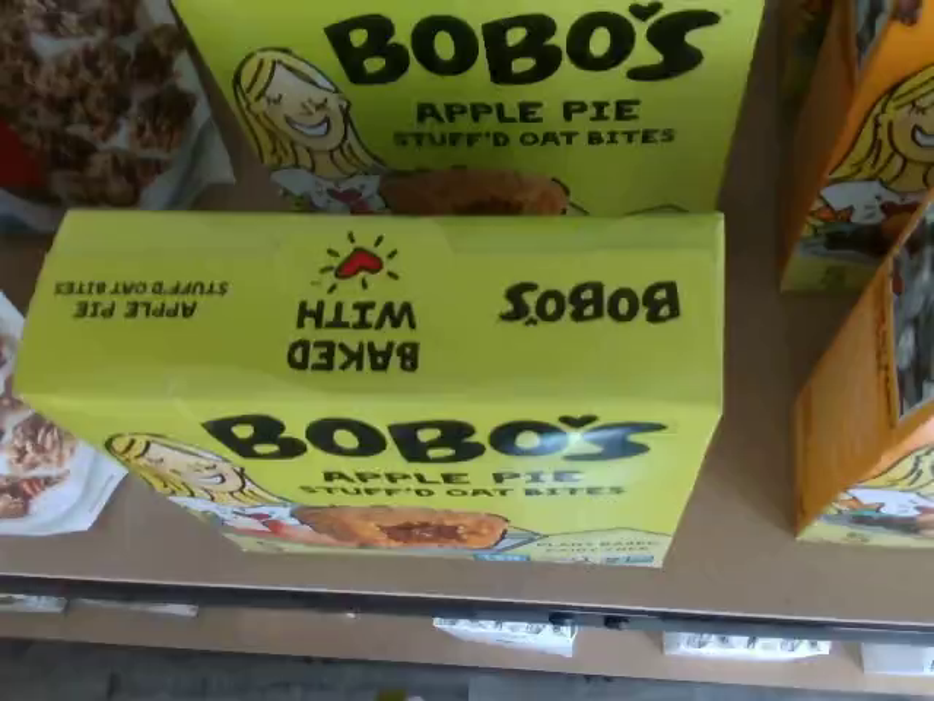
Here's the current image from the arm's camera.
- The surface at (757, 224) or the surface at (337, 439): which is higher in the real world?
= surface at (337, 439)
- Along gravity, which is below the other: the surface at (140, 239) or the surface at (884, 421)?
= surface at (884, 421)
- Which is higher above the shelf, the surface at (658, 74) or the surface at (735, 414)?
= surface at (658, 74)
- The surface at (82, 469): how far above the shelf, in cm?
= 3.2
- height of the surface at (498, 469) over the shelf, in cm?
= 11.3
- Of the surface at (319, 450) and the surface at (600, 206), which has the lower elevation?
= surface at (600, 206)
